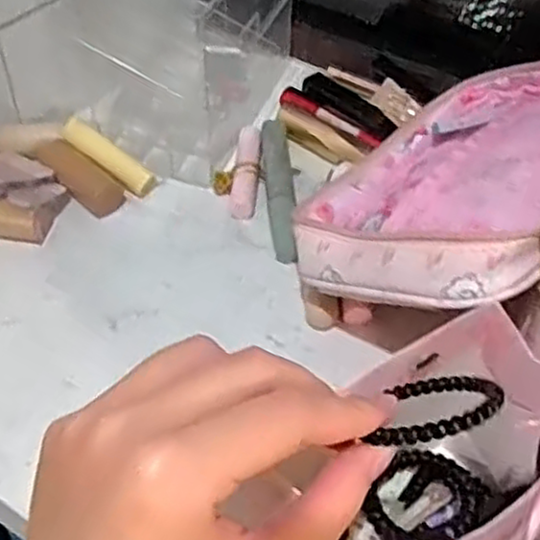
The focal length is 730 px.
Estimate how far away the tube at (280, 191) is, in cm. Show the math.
Edge pixels: (269, 120), (290, 263)
Physical size ~ 10.0 cm
Size in the image = sqrt((290 - 269)**2 + (263 - 120)**2) = 145 px
Depth = focal length * physical size / size in the image = 730 * 10.0 / 145 = 50.3 cm
